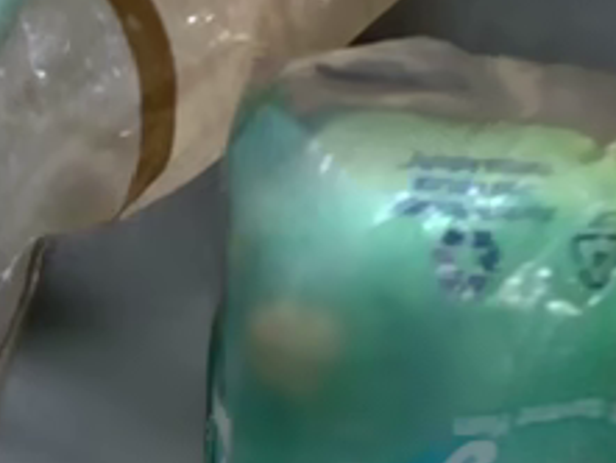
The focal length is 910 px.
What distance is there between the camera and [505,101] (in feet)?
0.28

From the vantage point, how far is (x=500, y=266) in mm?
80

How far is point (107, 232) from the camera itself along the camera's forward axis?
21.2cm

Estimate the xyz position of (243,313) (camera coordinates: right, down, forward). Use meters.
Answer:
(-0.006, 0.008, 0.086)

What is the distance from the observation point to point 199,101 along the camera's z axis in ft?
0.61

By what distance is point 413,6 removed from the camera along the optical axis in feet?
0.65

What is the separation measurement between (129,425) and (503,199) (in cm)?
16.9

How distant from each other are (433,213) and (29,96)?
0.388 ft

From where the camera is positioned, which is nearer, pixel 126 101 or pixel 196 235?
pixel 126 101

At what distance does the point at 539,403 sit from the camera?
0.08 meters

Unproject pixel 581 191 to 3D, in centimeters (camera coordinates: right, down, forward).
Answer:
(2.4, -0.3, 8.0)

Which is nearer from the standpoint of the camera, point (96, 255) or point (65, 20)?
point (65, 20)

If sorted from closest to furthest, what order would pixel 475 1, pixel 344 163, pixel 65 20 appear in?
1. pixel 344 163
2. pixel 65 20
3. pixel 475 1

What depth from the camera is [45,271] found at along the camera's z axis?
215mm

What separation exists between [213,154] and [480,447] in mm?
119

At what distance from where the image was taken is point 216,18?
7.09 inches

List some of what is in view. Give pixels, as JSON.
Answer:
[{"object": "brown band", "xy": [157, 71]}]
